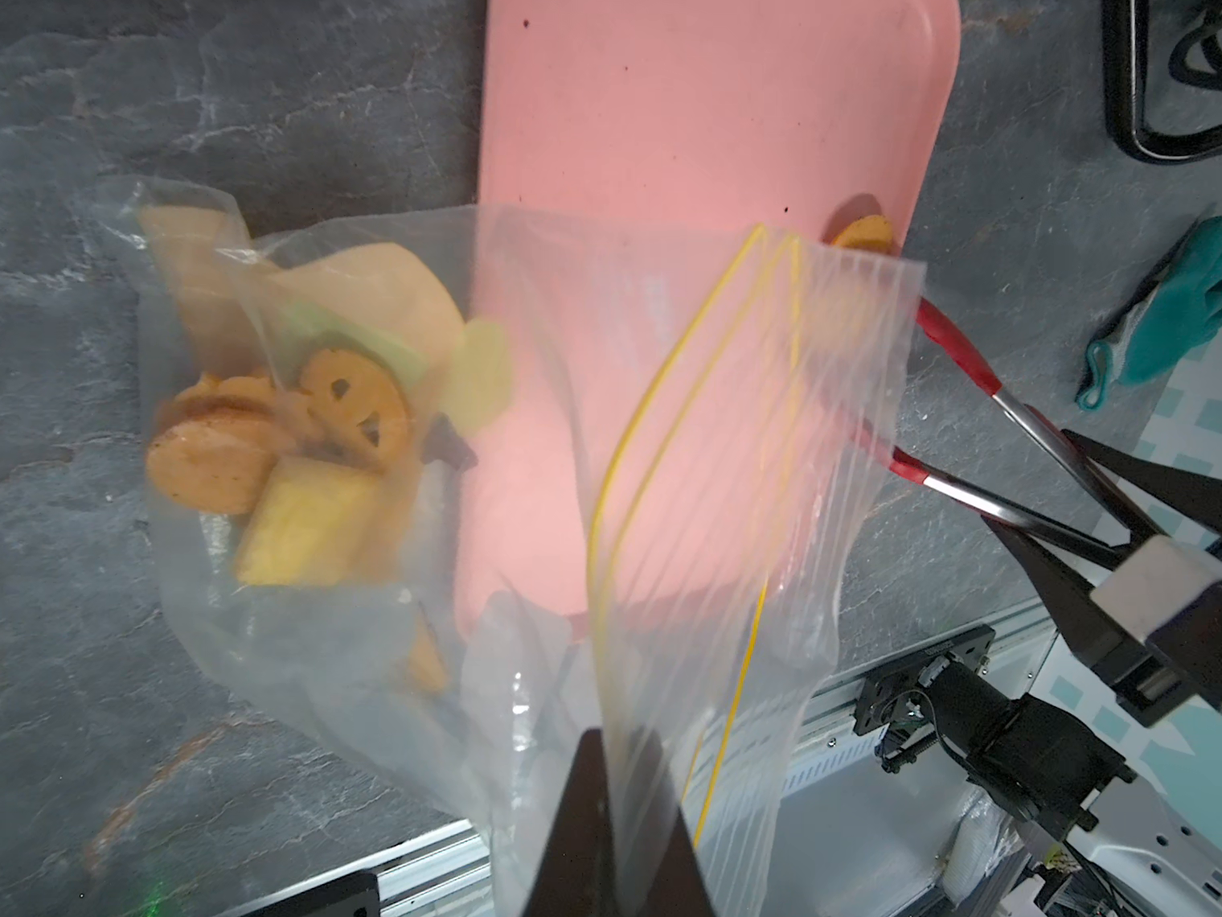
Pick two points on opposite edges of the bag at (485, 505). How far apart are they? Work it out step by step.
Physical size: about 28.0 cm
Opposite edges: (460, 815), (511, 207)
Apparent size = sqrt((511 - 460)^2 + (815 - 207)^2) = 610 px
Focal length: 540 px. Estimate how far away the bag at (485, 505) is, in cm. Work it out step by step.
Depth = focal length * physical size / apparent size = 540 * 28.0 / 610 = 24.8 cm
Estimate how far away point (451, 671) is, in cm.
24.5
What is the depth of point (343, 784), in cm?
26.0
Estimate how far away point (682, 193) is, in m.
0.222
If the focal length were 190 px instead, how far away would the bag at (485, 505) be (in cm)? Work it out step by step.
Depth = focal length * physical size / apparent size = 190 * 28.0 / 610 = 8.7 cm
